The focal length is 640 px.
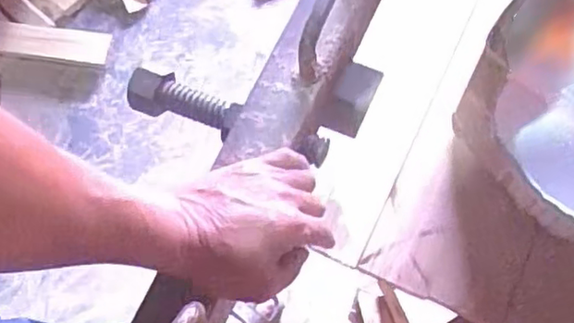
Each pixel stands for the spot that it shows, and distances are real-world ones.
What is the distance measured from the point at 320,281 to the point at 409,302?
0.664 feet

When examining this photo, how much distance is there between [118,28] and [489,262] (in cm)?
115.7

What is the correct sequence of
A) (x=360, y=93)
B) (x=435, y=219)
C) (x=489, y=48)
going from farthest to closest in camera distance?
1. (x=360, y=93)
2. (x=435, y=219)
3. (x=489, y=48)

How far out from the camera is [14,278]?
134.5 cm

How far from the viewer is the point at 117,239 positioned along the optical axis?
41.1 centimetres

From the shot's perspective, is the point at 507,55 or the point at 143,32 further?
the point at 143,32

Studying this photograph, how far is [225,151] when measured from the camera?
1.747 ft

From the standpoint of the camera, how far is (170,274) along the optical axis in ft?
1.511

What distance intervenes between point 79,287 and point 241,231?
0.984m

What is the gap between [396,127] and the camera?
3.269 feet

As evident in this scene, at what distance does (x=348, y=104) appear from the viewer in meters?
0.648

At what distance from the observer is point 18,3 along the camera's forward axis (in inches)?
58.20

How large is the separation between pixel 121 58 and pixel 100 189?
1.160 metres

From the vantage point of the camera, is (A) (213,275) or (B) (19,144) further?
(A) (213,275)

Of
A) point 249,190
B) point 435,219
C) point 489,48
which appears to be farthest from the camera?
point 435,219

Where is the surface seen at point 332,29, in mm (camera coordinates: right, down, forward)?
(40, -116, 562)

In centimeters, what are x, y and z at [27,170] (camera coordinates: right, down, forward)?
(-13.4, 0.5, 33.7)

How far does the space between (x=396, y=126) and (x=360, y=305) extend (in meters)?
0.385

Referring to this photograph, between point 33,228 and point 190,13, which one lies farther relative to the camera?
point 190,13

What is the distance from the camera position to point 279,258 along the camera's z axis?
48.5cm

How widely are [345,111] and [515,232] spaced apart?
0.206 meters

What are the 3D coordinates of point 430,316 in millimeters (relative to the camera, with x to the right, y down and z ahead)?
(236, 256, 1059)

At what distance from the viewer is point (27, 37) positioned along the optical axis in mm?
1477
